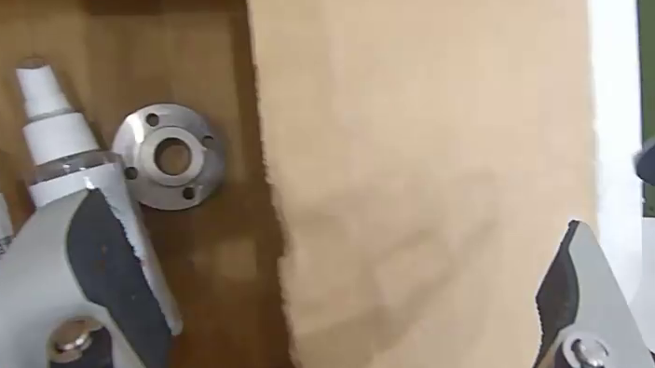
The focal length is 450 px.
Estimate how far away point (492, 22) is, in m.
0.158
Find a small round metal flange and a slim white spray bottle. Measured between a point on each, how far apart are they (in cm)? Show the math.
Small round metal flange: pixel (168, 157), depth: about 24.0 cm
Slim white spray bottle: pixel (61, 127), depth: about 19.1 cm
Offset in the image plane: about 2.9 cm
Depth offset = 24.0 - 19.1 = 4.9 cm
Distance = sqrt(offset in the image plane^2 + depth offset^2) = sqrt(2.9^2 + 4.9^2) = 5.7 cm
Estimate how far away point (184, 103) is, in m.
0.242
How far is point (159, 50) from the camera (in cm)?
23.4
